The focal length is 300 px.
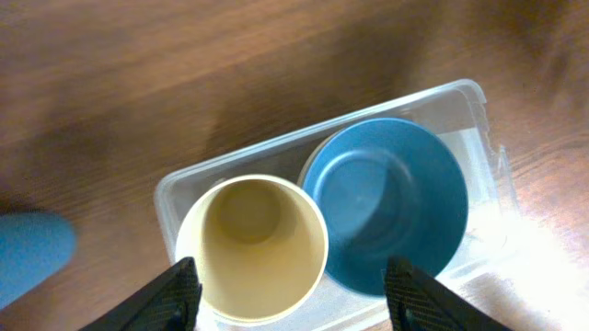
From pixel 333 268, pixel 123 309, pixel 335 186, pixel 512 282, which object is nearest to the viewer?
pixel 123 309

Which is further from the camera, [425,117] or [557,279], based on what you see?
[557,279]

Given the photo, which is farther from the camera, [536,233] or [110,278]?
[536,233]

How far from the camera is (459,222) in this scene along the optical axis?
0.954 ft

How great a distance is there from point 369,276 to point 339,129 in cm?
15.3

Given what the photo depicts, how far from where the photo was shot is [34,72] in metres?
0.318

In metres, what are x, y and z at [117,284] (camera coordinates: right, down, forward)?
(-0.197, 0.131, 0.328)

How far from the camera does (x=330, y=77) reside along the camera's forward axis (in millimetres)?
368

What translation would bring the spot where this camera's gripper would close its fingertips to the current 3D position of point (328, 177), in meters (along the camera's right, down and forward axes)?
(0.037, -0.021, 0.238)

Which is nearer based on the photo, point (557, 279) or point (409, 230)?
point (409, 230)

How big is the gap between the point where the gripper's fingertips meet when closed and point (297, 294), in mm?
107

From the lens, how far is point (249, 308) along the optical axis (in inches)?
7.45

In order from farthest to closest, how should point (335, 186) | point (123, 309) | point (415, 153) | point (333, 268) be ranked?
point (335, 186), point (415, 153), point (333, 268), point (123, 309)

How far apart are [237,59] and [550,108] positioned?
435 mm

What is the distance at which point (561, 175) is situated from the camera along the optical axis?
1.372ft

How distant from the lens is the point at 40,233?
27.8 cm

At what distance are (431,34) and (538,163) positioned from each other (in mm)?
235

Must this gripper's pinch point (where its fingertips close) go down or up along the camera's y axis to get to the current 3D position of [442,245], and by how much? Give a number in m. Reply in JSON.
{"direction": "down", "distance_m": 0.046}

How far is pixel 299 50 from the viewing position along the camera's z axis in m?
0.362

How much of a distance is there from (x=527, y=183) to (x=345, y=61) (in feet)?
1.000

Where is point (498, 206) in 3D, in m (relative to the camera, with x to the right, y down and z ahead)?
(0.210, 0.042, 0.307)

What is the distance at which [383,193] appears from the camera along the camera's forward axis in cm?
34.3

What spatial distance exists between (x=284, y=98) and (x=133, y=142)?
0.585 feet

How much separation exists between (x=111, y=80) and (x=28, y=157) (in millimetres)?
120

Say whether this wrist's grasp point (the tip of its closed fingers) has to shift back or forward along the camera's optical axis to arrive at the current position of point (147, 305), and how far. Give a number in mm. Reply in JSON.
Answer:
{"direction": "back", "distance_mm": 31}

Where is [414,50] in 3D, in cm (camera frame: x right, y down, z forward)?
(15.5, -15.1, 38.5)

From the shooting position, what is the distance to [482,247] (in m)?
0.311
